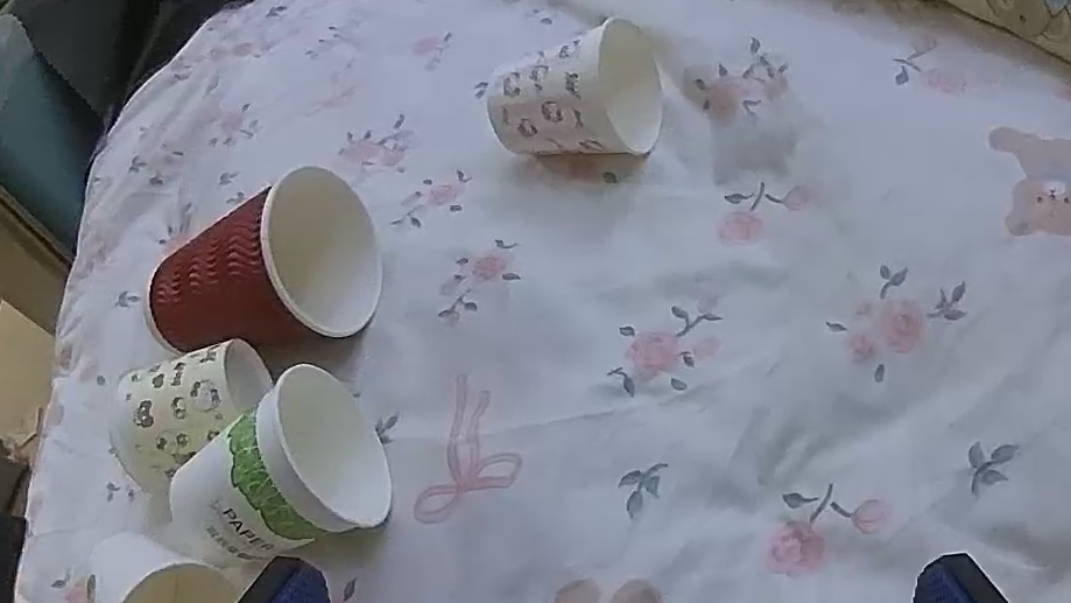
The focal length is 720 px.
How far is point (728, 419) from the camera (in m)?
0.266
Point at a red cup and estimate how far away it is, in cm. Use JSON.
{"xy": [289, 270], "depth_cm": 31.6}
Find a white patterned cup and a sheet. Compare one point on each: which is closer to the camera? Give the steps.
White patterned cup: pixel (587, 96), depth ~ 31.9 cm
Sheet: pixel (911, 295), depth ~ 25.9 cm
Comparison: 25.9 < 31.9
Closer: sheet
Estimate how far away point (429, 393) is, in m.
0.317
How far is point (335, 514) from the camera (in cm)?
25.3
